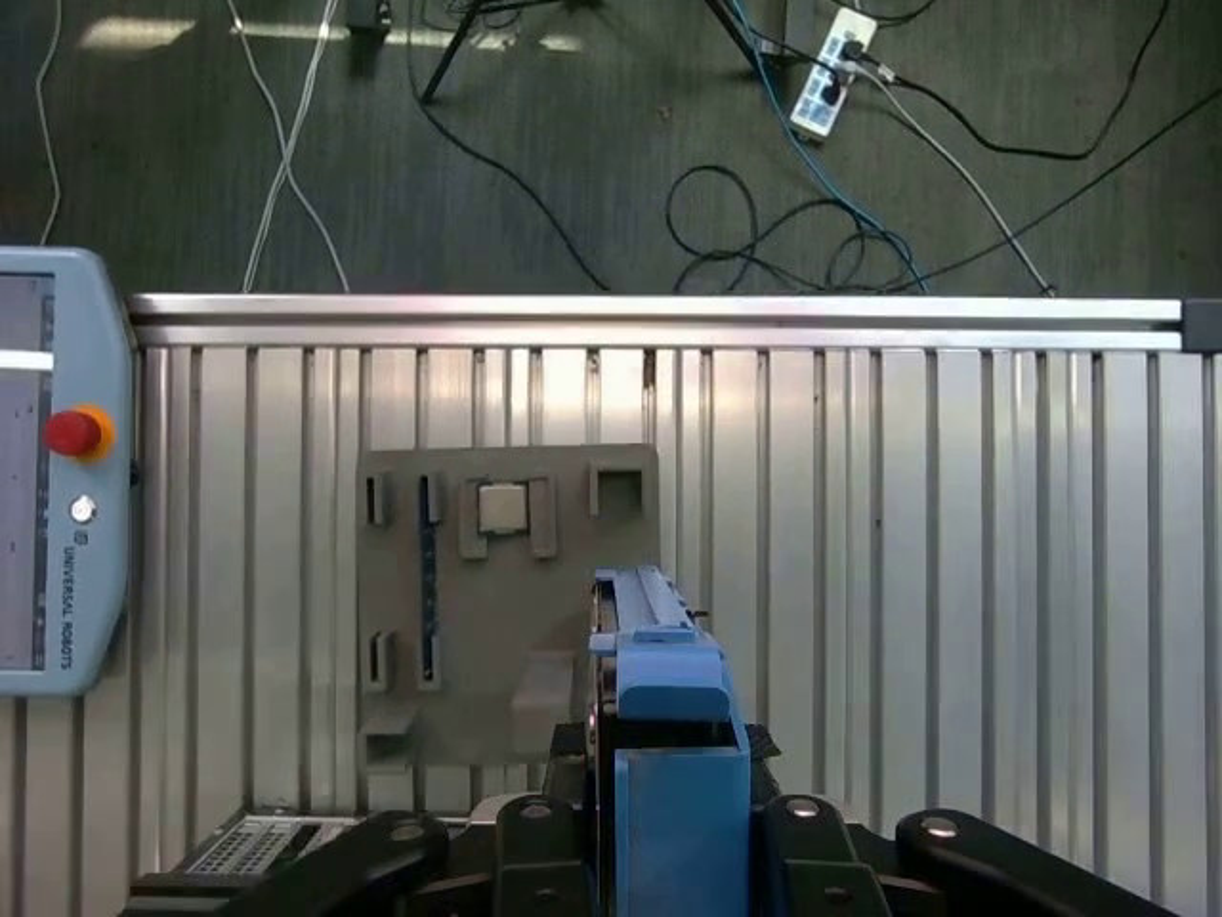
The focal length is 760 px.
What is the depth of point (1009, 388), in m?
0.535
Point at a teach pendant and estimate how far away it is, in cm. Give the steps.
Pixel: (48, 470)
Edges: (67, 249), (67, 696)
Span in pixels = 696 − 249 = 447 px
Actual span ≈ 29.4 cm
Depth = focal length × actual span / span in pixels = 760 × 29.4 / 447 = 50.0 cm
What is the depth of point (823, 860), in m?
0.101
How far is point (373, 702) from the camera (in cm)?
51.7
